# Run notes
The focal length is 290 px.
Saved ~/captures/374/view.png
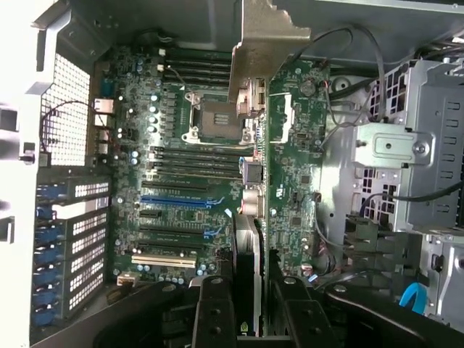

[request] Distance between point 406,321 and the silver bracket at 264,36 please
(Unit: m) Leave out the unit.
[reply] 0.100
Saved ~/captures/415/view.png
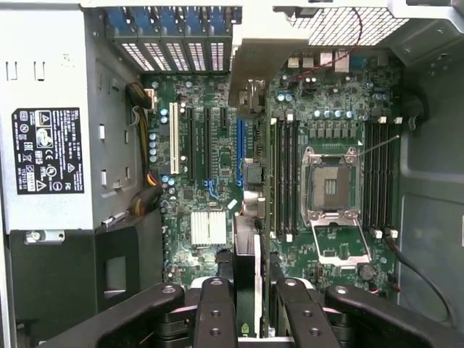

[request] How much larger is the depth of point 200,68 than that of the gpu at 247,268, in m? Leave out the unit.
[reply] 0.214
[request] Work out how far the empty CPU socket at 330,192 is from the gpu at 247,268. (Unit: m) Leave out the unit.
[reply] 0.277
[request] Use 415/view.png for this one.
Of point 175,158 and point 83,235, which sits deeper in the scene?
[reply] point 175,158
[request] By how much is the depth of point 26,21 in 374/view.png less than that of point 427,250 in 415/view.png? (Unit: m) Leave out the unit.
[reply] 0.077
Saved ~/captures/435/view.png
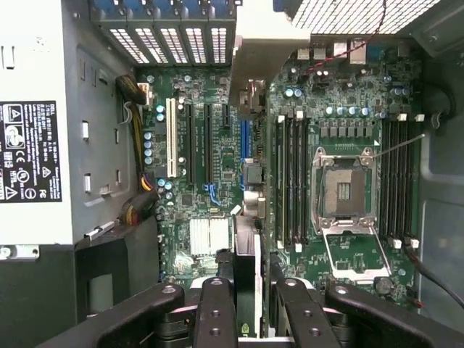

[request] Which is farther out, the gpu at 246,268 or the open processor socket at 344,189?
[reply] open processor socket
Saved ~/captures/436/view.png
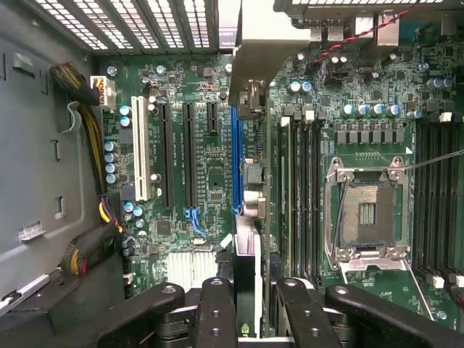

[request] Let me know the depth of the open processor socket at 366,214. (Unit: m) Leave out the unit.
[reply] 0.256
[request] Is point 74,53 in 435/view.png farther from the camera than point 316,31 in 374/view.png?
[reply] no
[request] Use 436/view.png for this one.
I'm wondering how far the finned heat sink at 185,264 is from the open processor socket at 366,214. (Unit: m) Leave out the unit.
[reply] 0.167
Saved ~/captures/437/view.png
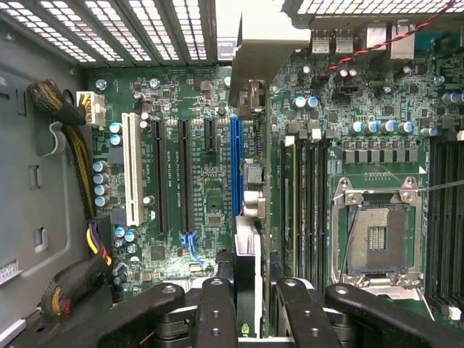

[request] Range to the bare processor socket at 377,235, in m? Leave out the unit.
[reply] 0.237
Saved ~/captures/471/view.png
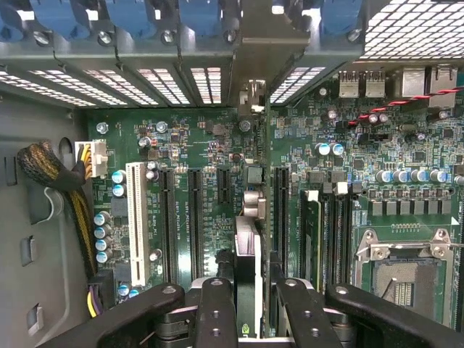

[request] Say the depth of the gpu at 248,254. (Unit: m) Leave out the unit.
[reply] 0.120
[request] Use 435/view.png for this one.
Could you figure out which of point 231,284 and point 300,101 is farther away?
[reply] point 300,101
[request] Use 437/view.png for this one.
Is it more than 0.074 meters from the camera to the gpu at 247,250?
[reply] yes
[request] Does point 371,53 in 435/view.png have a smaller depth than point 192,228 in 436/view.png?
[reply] no
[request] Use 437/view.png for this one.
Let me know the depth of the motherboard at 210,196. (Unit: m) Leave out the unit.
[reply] 0.231
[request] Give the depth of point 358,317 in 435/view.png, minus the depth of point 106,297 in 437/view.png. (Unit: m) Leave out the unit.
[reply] -0.114
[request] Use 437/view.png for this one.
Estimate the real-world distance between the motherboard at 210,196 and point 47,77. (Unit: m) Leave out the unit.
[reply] 0.138
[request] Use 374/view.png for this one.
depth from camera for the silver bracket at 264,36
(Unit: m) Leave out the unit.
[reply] 0.098
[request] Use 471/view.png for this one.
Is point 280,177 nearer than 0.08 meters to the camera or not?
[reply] no
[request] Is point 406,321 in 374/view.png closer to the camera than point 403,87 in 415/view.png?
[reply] yes
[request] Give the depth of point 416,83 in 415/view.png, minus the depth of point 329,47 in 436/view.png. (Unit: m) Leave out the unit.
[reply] 0.095
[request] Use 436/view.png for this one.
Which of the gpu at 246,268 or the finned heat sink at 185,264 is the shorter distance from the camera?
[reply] gpu
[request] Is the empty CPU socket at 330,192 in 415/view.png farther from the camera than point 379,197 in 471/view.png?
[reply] yes
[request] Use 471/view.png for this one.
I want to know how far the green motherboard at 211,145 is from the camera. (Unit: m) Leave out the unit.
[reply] 0.204
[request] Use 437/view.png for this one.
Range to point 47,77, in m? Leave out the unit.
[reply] 0.182
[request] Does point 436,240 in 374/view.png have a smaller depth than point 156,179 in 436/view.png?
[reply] no
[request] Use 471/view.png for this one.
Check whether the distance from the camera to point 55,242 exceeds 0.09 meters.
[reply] yes
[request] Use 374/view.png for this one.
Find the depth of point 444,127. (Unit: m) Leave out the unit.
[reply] 0.318
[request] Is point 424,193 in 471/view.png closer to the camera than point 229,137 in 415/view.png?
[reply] yes
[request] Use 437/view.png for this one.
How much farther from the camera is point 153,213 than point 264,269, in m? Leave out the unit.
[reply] 0.107
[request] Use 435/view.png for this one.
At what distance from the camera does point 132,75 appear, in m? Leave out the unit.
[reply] 0.306
